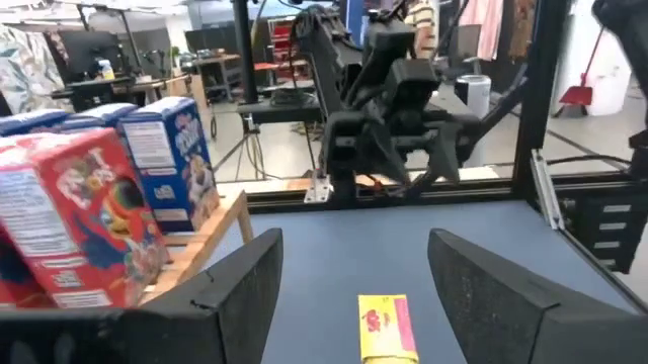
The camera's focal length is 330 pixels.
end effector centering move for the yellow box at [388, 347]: Right by 34 mm and down by 137 mm
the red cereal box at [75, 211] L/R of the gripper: Left
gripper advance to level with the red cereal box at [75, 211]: 86 mm
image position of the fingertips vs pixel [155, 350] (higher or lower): Higher
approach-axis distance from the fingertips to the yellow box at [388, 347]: 86 mm
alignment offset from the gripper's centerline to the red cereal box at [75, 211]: Left by 166 mm and down by 29 mm
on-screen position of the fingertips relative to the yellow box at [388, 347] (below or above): Above
